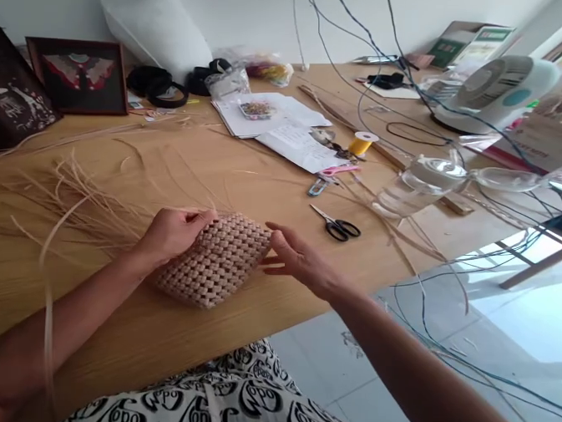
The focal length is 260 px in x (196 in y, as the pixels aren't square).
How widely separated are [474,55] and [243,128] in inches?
71.26

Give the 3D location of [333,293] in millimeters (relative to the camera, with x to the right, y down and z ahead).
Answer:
(51, 115, 312)

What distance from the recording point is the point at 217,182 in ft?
1.801

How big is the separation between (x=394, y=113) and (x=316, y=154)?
56.3cm

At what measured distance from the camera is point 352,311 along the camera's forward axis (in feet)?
1.034

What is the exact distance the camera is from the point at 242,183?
0.567 metres

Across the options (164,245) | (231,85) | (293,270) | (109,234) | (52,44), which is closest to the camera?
(164,245)

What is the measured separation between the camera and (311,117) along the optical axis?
855 millimetres

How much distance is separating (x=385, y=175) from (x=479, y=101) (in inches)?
22.10

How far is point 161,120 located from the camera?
64.8cm

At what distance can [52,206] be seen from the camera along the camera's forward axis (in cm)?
37.2

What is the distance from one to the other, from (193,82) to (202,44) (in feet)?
0.811

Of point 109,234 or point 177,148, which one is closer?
point 109,234

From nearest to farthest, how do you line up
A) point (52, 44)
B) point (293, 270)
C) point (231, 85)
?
point (293, 270) < point (52, 44) < point (231, 85)

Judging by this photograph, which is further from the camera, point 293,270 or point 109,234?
point 109,234

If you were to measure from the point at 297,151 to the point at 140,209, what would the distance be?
452mm

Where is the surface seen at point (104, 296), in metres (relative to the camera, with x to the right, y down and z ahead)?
(-0.173, 0.114, 0.232)

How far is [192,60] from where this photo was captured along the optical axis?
2.822 ft

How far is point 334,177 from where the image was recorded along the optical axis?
66.3 centimetres

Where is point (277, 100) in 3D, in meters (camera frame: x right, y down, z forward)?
(-0.014, -0.505, 0.899)

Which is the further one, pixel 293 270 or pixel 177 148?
pixel 177 148

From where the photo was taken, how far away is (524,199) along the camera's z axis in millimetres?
828

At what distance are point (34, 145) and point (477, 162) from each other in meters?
1.193
